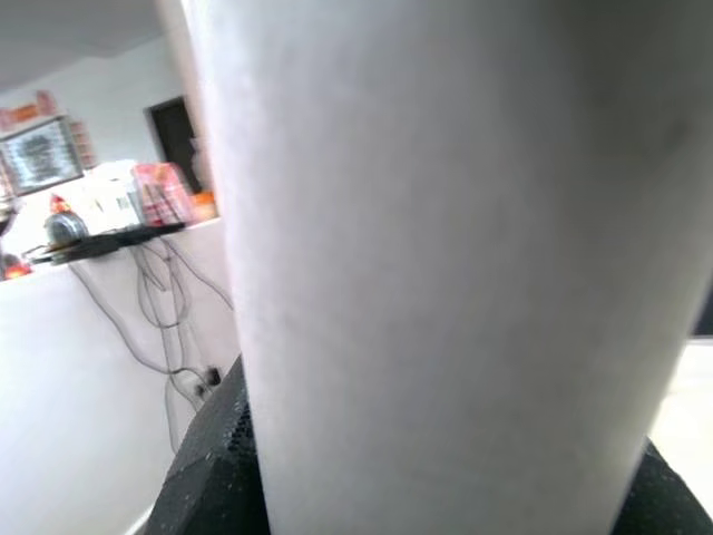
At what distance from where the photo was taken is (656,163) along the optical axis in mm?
45

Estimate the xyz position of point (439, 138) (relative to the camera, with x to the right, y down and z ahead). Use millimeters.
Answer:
(8, -12, 45)

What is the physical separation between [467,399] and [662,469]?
0.118ft

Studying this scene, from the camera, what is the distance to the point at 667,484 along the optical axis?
64 mm

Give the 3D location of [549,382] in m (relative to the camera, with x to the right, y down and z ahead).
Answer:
(0.022, 0.014, 0.053)

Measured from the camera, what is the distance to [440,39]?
42 mm

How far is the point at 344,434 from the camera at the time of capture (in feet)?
0.192

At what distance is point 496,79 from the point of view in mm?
43

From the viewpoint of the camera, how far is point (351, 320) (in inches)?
2.09

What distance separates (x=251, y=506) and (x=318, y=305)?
0.030 m

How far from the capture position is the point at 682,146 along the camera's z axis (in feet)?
0.146

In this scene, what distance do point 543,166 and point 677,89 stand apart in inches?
0.55

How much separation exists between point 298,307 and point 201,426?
0.093 feet

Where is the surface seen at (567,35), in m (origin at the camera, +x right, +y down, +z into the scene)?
(0.019, -0.021, 0.041)

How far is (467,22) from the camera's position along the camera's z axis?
42mm

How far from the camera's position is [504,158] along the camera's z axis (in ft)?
0.146
